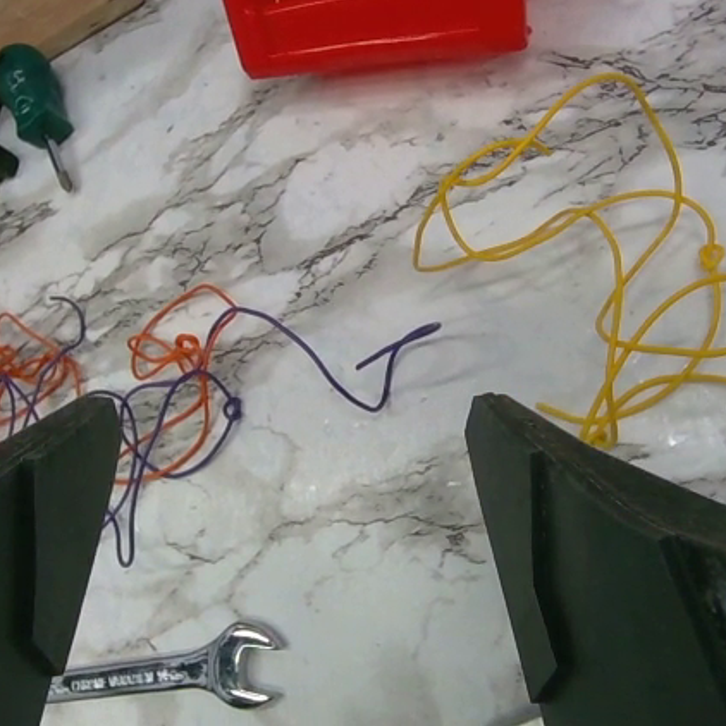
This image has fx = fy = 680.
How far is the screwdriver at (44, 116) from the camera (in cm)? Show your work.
Actual size: about 2.9 cm
Edges: (17, 129), (63, 107)
Size in pixels = sqrt((63 - 17)^2 + (129 - 107)^2) = 51 px
Distance from the camera = focal length * actual size / size in pixels = 680 * 2.9 / 51 = 38.7 cm
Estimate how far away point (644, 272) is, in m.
0.22
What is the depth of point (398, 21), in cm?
25.2
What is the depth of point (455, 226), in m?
0.26
